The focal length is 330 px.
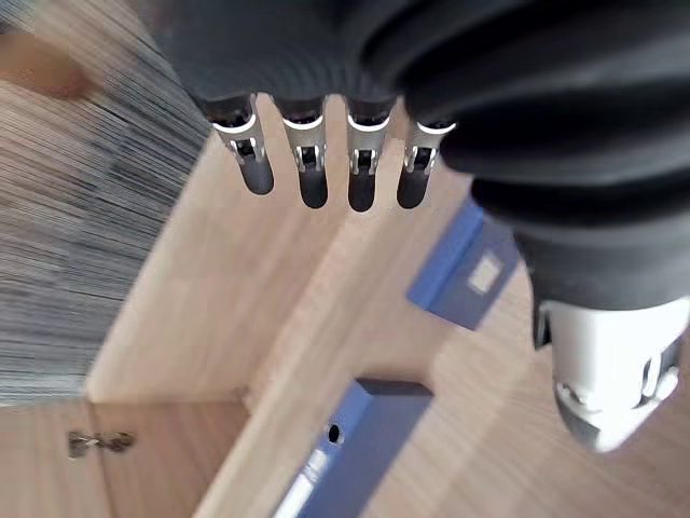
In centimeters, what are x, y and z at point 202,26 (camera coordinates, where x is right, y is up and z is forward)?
(-2.6, 4.0, 5.5)

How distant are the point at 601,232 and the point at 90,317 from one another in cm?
78.4

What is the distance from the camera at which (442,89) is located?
61 mm

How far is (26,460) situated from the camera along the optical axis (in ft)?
1.600

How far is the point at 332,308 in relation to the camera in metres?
0.353

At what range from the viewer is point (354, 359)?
0.427 meters

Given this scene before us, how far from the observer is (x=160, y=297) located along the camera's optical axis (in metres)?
0.620

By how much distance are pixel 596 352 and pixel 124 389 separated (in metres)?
0.805

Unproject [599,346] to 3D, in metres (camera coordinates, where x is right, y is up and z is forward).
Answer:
(0.066, -0.022, 0.088)

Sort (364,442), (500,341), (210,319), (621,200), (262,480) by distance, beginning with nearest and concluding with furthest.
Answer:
(621,200) → (262,480) → (364,442) → (500,341) → (210,319)

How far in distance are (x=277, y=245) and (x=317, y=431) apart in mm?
409

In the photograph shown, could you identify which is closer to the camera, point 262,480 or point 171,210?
point 262,480

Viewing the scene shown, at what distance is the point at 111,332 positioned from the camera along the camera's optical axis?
649 mm

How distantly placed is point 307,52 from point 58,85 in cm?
60.3

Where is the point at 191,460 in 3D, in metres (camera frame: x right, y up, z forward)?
(-0.308, -0.364, 0.613)

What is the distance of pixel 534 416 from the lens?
510 millimetres

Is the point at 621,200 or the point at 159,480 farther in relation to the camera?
the point at 159,480

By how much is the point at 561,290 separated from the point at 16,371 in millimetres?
836

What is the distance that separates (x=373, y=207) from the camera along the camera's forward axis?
352mm

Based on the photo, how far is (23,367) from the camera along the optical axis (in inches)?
22.65

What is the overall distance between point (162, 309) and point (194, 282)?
77 millimetres

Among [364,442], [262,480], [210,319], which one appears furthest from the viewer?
[210,319]

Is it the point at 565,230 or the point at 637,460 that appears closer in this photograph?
the point at 565,230
